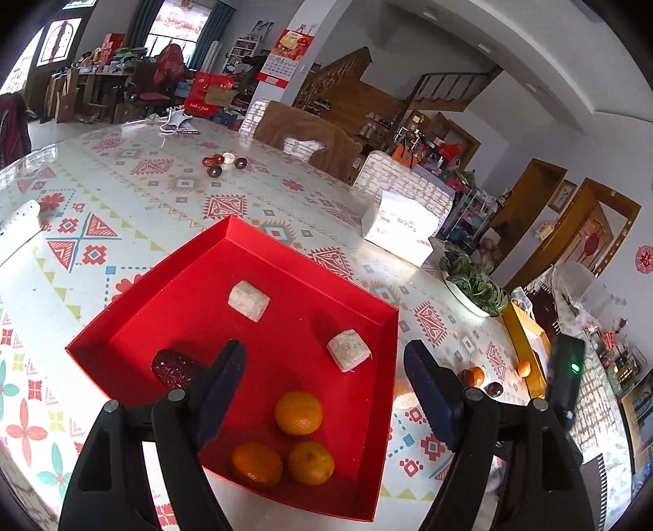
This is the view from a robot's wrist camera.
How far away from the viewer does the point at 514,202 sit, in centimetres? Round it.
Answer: 300
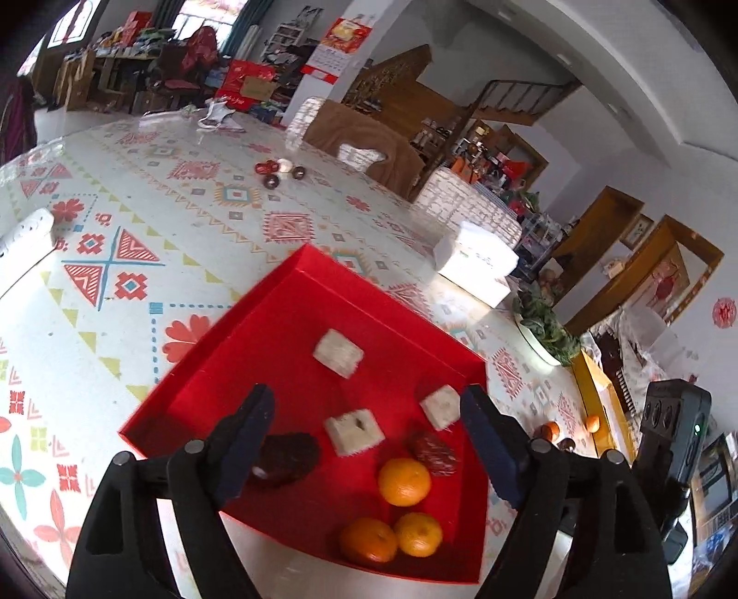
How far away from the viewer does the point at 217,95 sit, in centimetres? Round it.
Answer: 176
